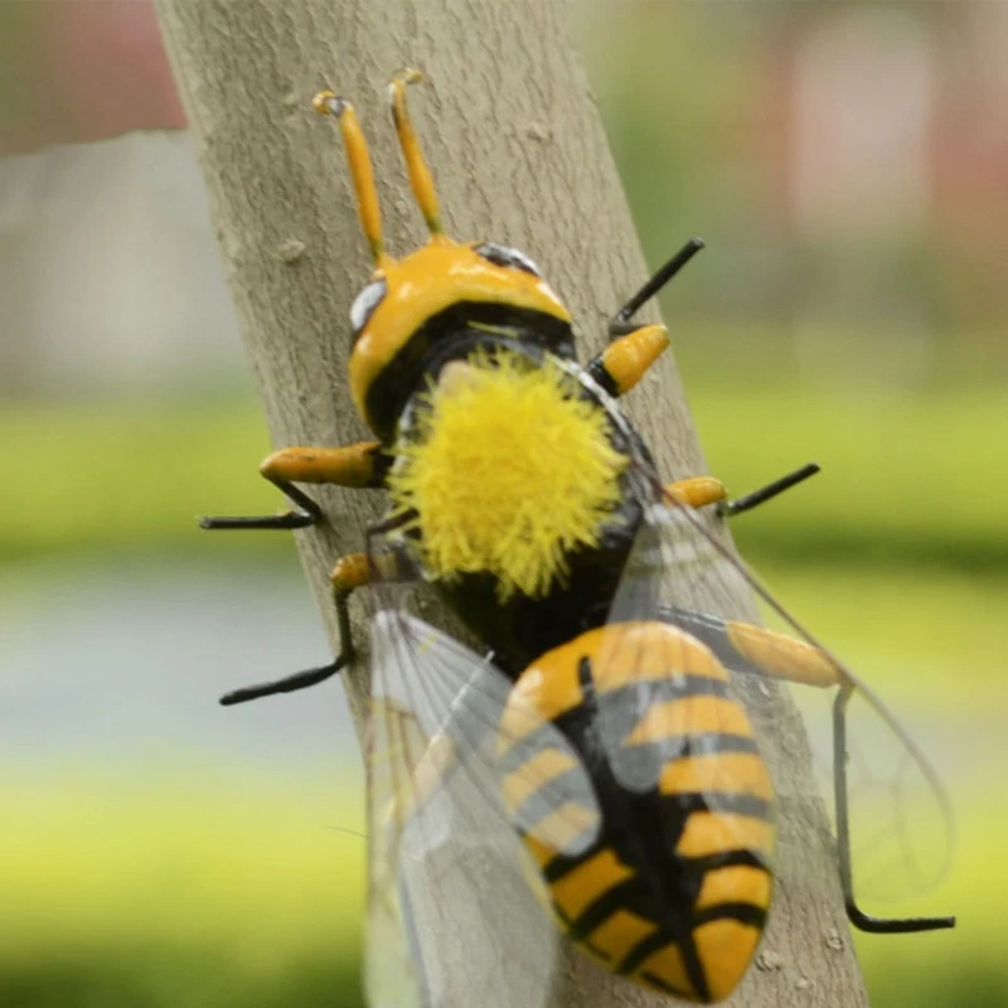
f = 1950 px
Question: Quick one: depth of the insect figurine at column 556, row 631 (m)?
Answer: 0.254 meters

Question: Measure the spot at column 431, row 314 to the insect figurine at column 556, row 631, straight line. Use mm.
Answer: 44 millimeters

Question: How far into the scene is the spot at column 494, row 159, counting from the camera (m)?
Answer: 0.255 meters

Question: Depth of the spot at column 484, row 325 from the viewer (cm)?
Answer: 25.7 centimeters

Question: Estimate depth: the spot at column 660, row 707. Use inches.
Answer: 9.5 inches

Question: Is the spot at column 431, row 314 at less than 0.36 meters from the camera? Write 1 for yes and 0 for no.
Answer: 1

